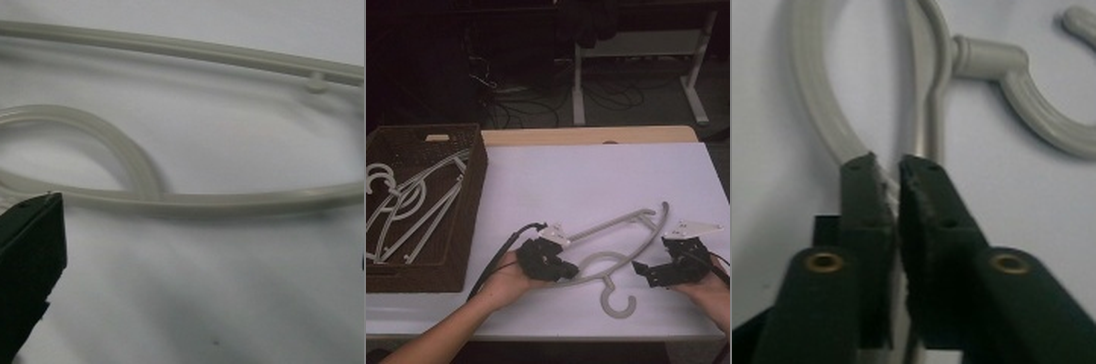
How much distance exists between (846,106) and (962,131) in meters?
0.040

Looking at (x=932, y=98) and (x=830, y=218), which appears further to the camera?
(x=932, y=98)

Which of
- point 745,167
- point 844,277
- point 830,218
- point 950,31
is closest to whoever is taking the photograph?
point 844,277

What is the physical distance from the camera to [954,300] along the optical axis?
0.079m

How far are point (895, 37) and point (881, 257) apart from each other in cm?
10.3

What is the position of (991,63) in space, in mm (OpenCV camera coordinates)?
(26, -42, 158)

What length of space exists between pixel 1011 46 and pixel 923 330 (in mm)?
119

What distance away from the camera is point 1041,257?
0.470ft

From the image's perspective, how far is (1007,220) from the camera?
0.144 m

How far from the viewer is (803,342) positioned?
5.4cm

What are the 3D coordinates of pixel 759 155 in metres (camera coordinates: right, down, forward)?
(-0.046, -0.008, 0.126)

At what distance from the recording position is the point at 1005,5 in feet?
0.584

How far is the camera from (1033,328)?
0.198 feet

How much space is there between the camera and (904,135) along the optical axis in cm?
14.2

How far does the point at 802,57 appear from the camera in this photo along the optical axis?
13.8cm

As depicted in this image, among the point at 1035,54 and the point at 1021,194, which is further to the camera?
the point at 1035,54

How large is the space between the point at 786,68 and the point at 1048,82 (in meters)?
0.096

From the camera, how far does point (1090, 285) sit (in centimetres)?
14.5

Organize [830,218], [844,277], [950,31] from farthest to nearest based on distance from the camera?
[950,31], [830,218], [844,277]

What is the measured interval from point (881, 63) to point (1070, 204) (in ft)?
0.257

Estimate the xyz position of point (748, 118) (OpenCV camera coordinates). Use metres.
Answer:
(-0.050, -0.019, 0.129)

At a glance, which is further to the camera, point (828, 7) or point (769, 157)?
point (828, 7)
